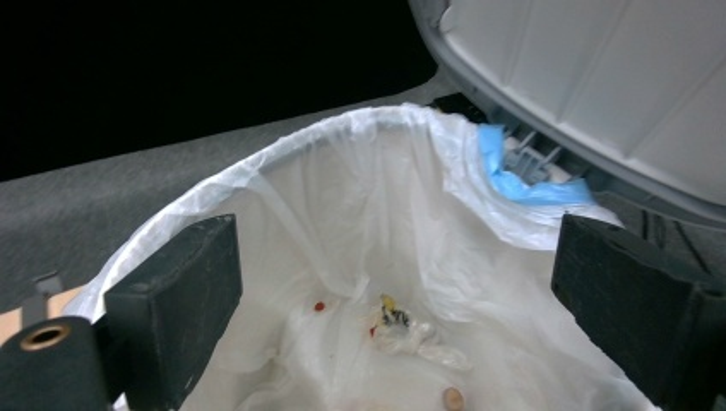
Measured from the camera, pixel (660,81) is 0.129 metres away.
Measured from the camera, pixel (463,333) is 0.279 metres away.
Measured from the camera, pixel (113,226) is 1.097 metres away.
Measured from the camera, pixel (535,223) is 0.177 metres away.
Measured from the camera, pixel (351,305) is 0.321 metres away.
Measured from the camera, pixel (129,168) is 1.232 metres away.
